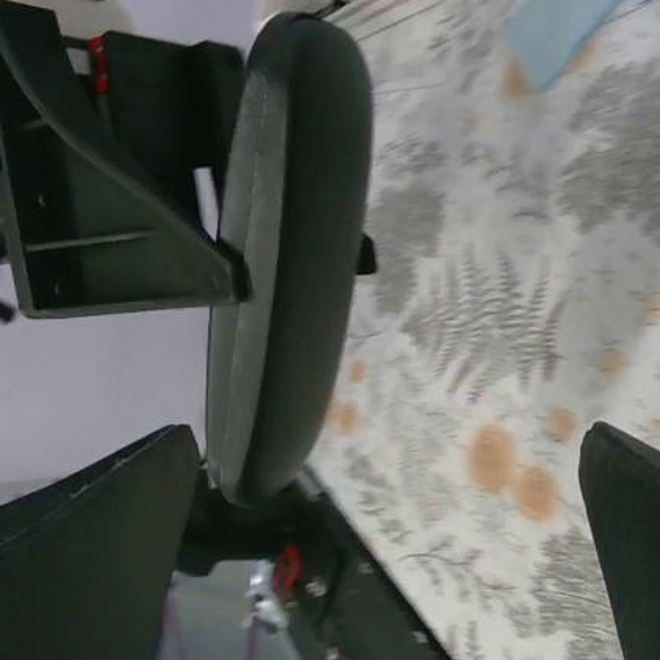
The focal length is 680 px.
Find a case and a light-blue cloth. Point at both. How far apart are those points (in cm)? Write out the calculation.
Case: pixel (291, 247), depth ~ 19.3 cm
Light-blue cloth: pixel (574, 3), depth ~ 38.4 cm
Difference in the image plane ~ 21.5 cm
Depth difference = 38.4 - 19.3 = 19.1 cm
Total distance = sqrt(difference in the image plane**2 + depth difference**2) = sqrt(21.5**2 + 19.1**2) = 28.8 cm
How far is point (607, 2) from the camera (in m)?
0.36
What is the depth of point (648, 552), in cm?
10.8
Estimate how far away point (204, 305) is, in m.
0.20
